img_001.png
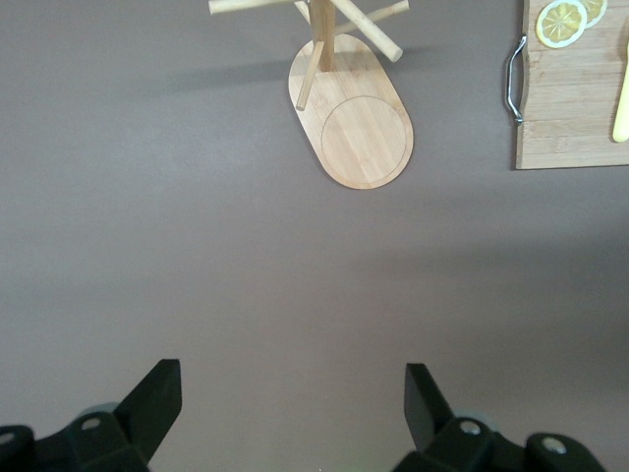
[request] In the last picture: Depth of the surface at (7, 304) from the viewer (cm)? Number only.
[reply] 60.6
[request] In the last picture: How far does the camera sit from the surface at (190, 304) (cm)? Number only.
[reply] 59.8
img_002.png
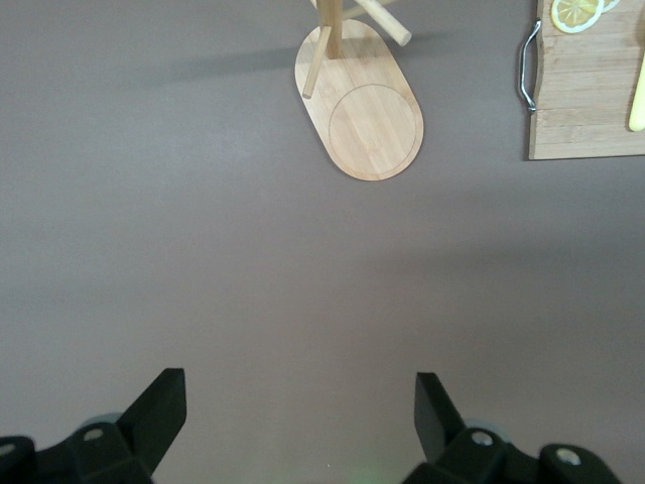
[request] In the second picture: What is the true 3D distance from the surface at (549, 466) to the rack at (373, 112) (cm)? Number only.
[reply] 49.5
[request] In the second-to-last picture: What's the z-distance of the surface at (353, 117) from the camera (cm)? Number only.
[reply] 53.0
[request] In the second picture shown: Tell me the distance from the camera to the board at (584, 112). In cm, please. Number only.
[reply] 51.5
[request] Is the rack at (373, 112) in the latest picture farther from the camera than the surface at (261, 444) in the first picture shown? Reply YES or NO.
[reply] NO.
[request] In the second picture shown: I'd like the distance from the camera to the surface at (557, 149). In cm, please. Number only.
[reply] 52.7
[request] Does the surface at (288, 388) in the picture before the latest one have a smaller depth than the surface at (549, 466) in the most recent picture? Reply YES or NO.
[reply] NO.
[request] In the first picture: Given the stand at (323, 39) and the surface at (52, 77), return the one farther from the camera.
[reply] surface at (52, 77)
